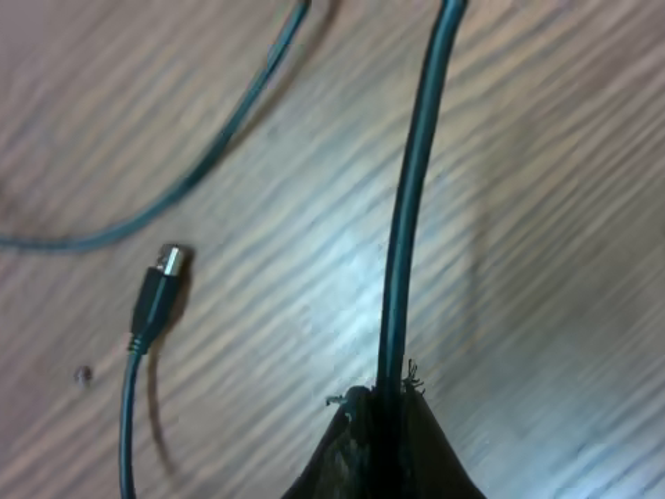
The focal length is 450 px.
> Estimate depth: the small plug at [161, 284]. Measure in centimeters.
19 centimeters
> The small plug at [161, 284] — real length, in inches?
2 inches
